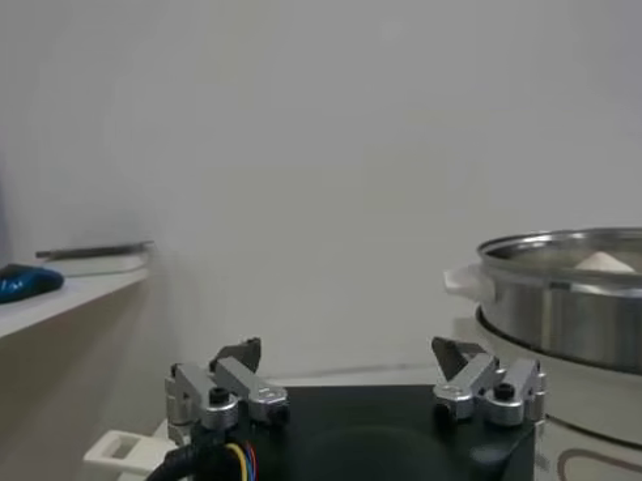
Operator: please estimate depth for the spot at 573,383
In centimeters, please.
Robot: 33 centimeters
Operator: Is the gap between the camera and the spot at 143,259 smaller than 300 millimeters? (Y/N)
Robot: N
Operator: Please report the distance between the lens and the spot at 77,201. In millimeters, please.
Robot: 708 millimeters
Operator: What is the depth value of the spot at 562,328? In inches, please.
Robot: 13 inches
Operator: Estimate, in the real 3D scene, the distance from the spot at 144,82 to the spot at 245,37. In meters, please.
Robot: 0.18 meters
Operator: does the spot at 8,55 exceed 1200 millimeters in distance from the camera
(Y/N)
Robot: N
